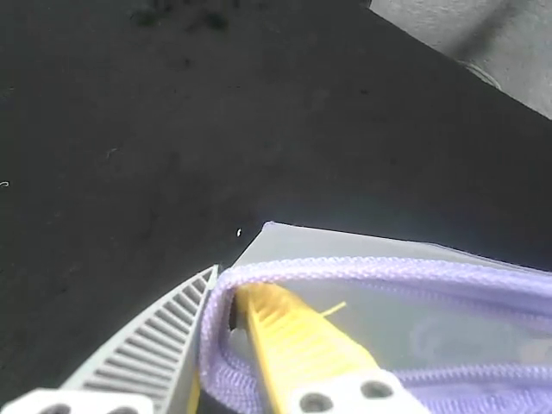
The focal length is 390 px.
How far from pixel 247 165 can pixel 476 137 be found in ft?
0.57

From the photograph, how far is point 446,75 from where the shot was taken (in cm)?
30.8

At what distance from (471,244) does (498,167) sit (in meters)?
0.06

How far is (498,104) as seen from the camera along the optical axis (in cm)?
30.1

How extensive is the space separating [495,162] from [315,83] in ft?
0.48

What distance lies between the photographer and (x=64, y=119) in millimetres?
300

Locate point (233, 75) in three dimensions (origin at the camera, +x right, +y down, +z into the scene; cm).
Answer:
(-3.4, -10.5, 30.9)

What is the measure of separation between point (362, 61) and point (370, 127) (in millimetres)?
57

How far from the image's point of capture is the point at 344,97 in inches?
11.93

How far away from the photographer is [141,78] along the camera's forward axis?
0.31 m

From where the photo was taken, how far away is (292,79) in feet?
1.01

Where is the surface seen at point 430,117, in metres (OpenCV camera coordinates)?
(0.118, -0.069, 0.298)

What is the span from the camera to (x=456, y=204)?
10.99 inches

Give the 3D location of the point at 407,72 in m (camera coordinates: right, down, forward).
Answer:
(0.104, -0.108, 0.309)

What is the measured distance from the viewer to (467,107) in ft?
0.98

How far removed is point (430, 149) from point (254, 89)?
142mm

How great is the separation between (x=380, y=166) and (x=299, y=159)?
0.197 feet

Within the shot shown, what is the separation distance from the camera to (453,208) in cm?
27.9
